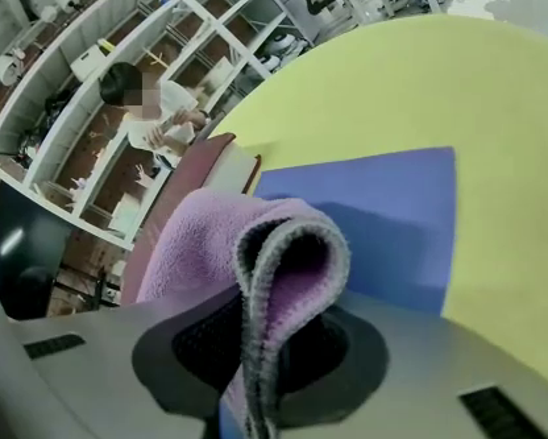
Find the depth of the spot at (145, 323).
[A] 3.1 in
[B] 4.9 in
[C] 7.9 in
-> A
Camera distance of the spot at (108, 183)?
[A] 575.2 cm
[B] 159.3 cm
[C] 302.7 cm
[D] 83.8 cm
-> B
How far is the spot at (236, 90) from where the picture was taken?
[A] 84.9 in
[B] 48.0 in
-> A
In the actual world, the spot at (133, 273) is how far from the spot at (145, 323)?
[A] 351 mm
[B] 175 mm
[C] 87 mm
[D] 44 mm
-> B
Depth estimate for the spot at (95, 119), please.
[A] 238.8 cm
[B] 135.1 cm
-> B
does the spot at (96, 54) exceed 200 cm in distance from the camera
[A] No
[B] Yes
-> A
